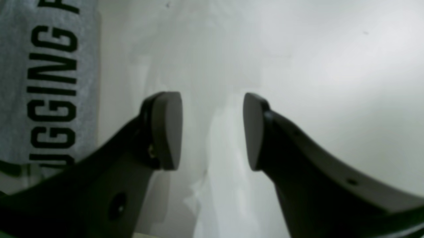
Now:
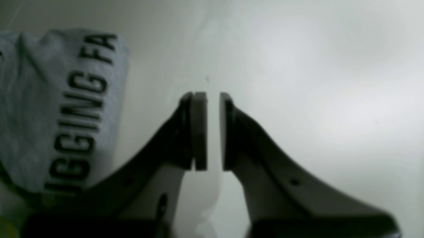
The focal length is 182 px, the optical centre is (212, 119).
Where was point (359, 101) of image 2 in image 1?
[346, 8]
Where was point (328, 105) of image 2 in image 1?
[310, 17]
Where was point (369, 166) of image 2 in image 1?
[356, 81]
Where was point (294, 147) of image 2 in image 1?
[272, 69]
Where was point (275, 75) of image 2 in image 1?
out of view
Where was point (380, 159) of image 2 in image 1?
[369, 73]
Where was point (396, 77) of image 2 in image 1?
out of view
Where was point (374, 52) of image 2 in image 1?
out of view
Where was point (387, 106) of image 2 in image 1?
[379, 11]
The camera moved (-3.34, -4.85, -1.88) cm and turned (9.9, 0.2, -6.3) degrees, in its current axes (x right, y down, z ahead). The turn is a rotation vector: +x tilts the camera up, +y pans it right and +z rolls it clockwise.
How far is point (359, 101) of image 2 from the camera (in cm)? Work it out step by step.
Match in image 1: (346, 8)
Lens distortion: small
With the camera's turn undone = (346, 8) rotated by (-9.9, -0.2, 6.3) degrees = (344, 61)
Shift in y = 61 - 101 = -40 px
Pixels from centre = 61 - 119 = -58 px
Depth = (focal length · move down - pixels from centre · move ahead) / shift = (182 · (-4.85) - (-58) · (-1.88)) / (-40) = (-882.7 - 109.04) / (-40) = -991.74 / (-40) = 24.8 cm
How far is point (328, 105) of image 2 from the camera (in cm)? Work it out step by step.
Match in image 1: (310, 17)
Lens distortion: small
With the camera's turn undone = (310, 17) rotated by (-9.9, -0.2, 6.3) degrees = (310, 65)
Shift in y = 65 - 105 = -40 px
Pixels from centre = 65 - 119 = -54 px
Depth = (focal length · move down - pixels from centre · move ahead) / shift = (182 · (-4.85) - (-54) · (-1.88)) / (-40) = (-882.7 - 101.52) / (-40) = -984.22 / (-40) = 24.6 cm
